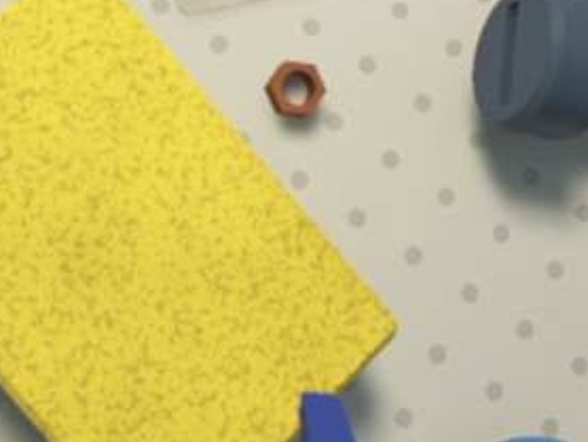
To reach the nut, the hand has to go right.
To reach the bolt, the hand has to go right.
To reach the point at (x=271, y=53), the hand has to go right.
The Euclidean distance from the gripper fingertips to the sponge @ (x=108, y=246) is five centimetres.
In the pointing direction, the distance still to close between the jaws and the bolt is eight centimetres.
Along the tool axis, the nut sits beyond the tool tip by ten centimetres.
